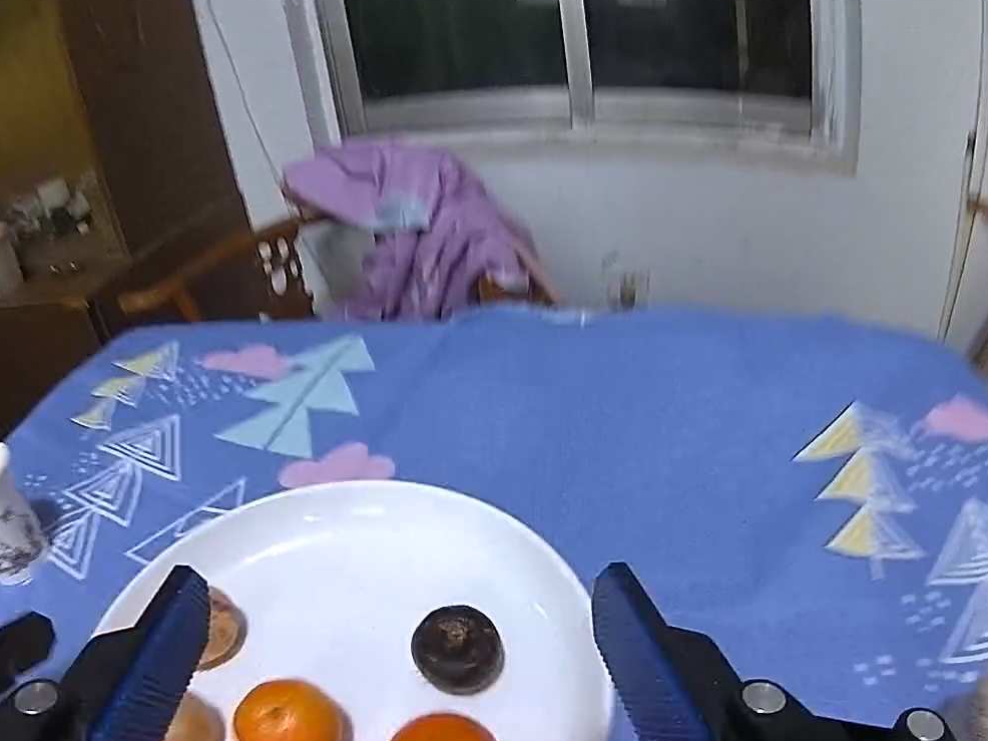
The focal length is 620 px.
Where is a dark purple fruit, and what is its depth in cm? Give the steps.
Location: (458, 649)
Endpoints: (416, 664), (499, 637)
Size in the image = √((499 − 416)² + (664 − 637)²) = 87 px
Actual size ≈ 4.0 cm
Depth = focal length × actual size ÷ size in the image = 620 × 4.0 ÷ 87 = 28.5 cm
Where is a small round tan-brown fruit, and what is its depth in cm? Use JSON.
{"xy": [196, 735], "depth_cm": 24.3}
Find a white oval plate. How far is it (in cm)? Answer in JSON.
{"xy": [330, 572], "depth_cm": 33.7}
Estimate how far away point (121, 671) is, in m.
0.08
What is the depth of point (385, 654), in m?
0.29
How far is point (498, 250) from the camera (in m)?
0.87
